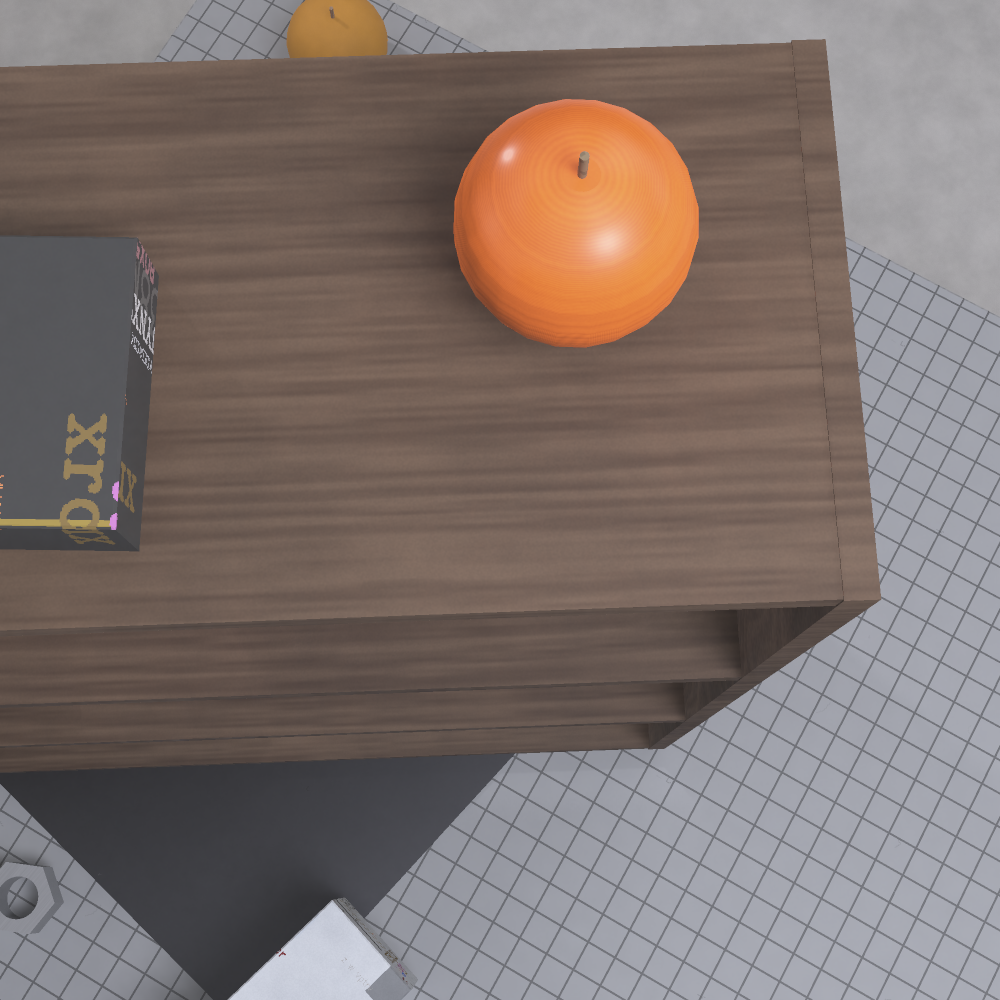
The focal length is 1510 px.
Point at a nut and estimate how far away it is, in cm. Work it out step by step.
Pixel: (45, 897)
Endpoints: (31, 864), (31, 933)
Span in pixels = 933 - 864 = 69 px
True span: about 3.9 cm
Depth = focal length * true span / span in pixels = 1510 * 3.9 / 69 = 85.3 cm
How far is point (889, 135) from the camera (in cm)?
188.9
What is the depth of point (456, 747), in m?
0.920
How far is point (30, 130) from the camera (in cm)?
44.9
